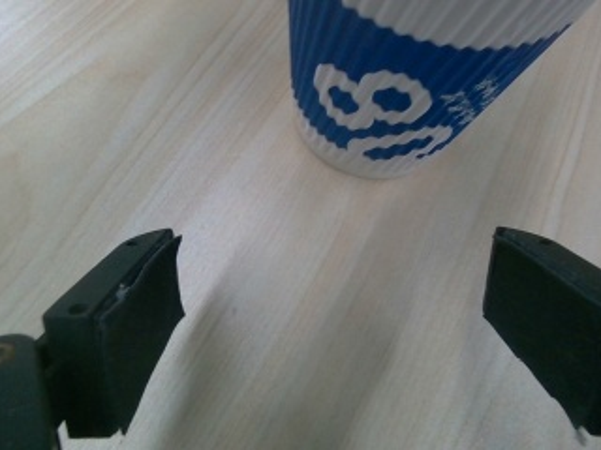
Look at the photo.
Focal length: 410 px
How much distance separates the camera from the surface at 100,85? In metres, please.
=> 0.150 meters.
Measure how much further back the surface at 222,109 is relative to the surface at 335,302. In metres, please.
=> 0.023 meters.
How far apart are the surface at 536,102 and the surface at 335,302 in real space, point to point? In metres, please.
=> 0.118 meters.
Which one is closer to the lens, the surface at 292,319 or the surface at 536,102, in this image?
=> The surface at 292,319.
If I'm looking through this camera, how far away is the surface at 46,299? In metres, please.
=> 0.120 meters.
Find the distance between the surface at 0,289 and the camera. In metres, please.
=> 0.120 meters.
